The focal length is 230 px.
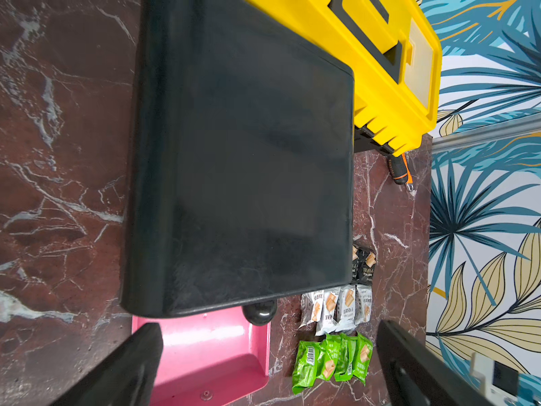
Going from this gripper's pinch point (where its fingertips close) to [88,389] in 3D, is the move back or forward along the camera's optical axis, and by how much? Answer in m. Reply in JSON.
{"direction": "back", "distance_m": 0.036}

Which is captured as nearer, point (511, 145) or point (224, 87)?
point (224, 87)

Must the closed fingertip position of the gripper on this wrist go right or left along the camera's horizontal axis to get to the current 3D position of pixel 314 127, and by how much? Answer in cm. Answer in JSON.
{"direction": "right", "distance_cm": 3.8}

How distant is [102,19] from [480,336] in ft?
3.306

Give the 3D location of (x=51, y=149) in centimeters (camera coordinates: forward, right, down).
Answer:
(23.4, -22.9, -5.3)

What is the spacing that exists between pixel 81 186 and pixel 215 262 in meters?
0.210

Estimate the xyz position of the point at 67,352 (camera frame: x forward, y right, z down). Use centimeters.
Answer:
(23.6, -21.3, 14.6)

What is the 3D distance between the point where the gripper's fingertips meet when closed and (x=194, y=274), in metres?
0.058

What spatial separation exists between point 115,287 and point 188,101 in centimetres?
23.3

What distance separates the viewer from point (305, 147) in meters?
0.185

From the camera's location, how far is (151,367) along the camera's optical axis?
0.286ft

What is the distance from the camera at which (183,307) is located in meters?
0.128

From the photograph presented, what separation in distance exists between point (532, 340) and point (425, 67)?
2.208ft

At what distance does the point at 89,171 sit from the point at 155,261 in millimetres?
198

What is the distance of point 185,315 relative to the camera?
0.425 feet

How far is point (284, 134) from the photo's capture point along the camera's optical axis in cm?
17.4

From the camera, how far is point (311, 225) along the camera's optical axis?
184 millimetres

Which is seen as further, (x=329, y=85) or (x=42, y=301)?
(x=42, y=301)

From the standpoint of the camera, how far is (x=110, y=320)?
0.257 metres

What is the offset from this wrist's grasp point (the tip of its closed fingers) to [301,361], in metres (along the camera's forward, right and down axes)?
(0.294, 0.053, 0.203)

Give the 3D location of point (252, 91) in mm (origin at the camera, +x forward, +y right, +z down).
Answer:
(160, -13, -73)

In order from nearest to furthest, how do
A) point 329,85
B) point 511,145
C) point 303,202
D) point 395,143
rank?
point 303,202 < point 329,85 < point 395,143 < point 511,145

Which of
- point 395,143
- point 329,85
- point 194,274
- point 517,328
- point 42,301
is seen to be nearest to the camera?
point 194,274

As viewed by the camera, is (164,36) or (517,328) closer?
(164,36)

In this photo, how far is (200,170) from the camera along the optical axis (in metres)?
0.139

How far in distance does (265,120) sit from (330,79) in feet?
0.274

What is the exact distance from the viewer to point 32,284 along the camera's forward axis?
0.223 m
